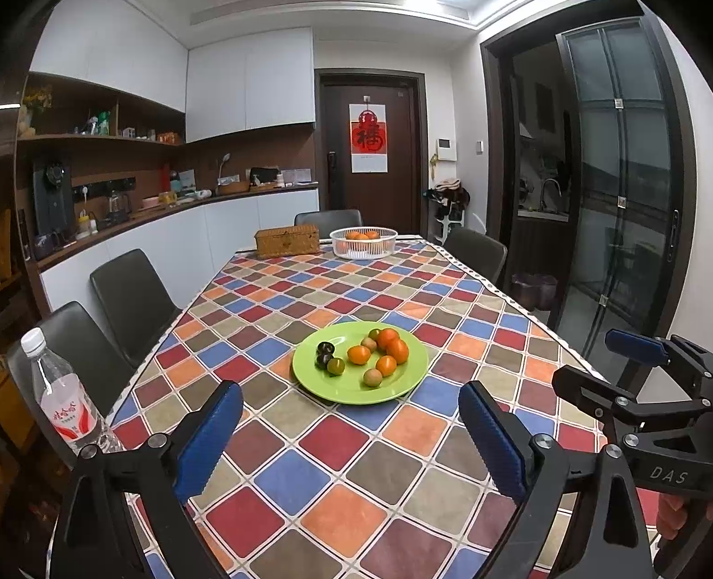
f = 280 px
the checkered tablecloth at (354,474) depth (from camera) = 27 cm.
distance point (281,185) to the checkered tablecloth at (354,474) = 218 cm.
point (267,354) depth value = 49 cm.
depth of the green plate at (344,388) = 40 cm.
farther object (point (281,185) | point (354,168)) = Point (354,168).
